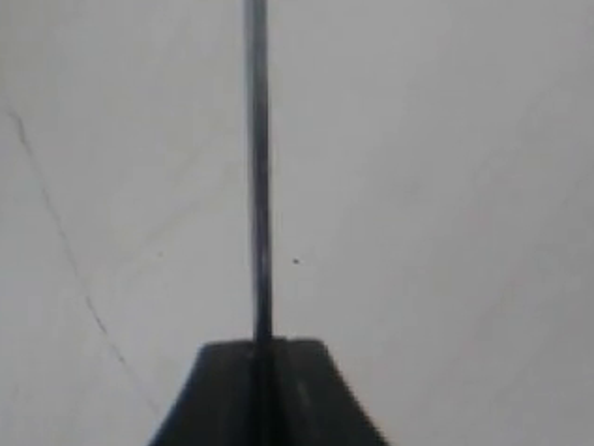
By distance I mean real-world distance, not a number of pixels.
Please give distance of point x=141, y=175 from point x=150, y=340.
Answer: Approximately 5.9 cm
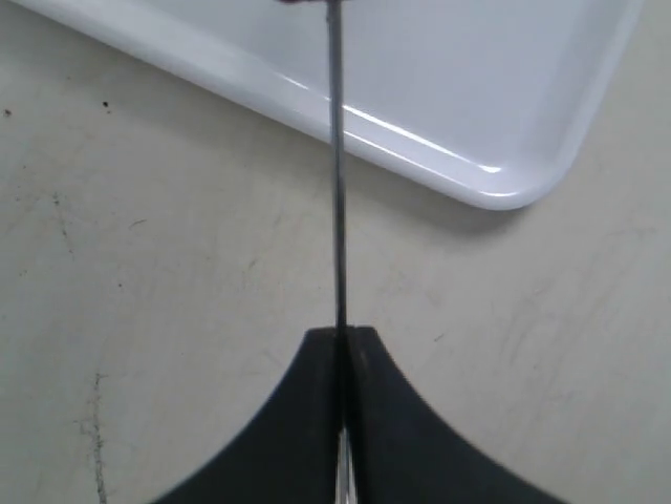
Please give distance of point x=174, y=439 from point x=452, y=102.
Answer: Approximately 17.5 cm
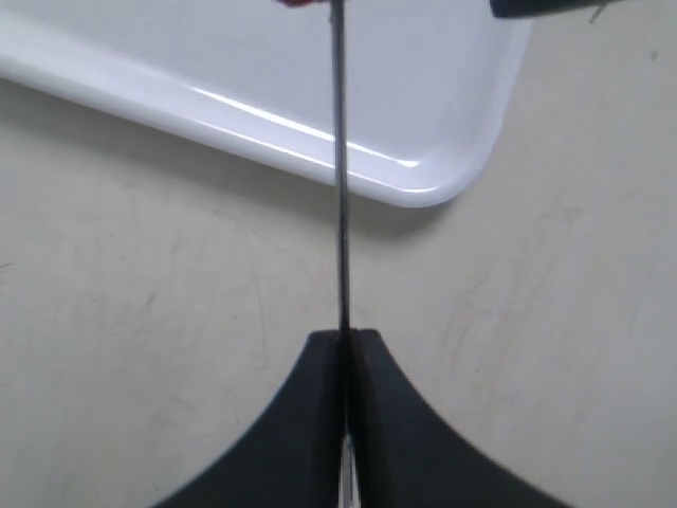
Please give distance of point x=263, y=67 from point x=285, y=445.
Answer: Approximately 13.8 cm
